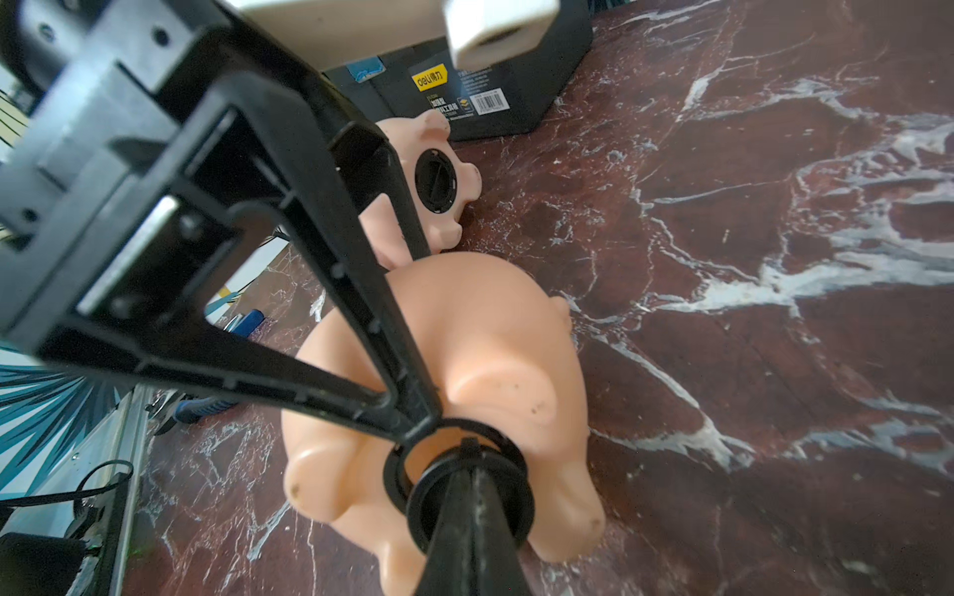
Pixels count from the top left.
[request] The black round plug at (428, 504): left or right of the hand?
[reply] Left.
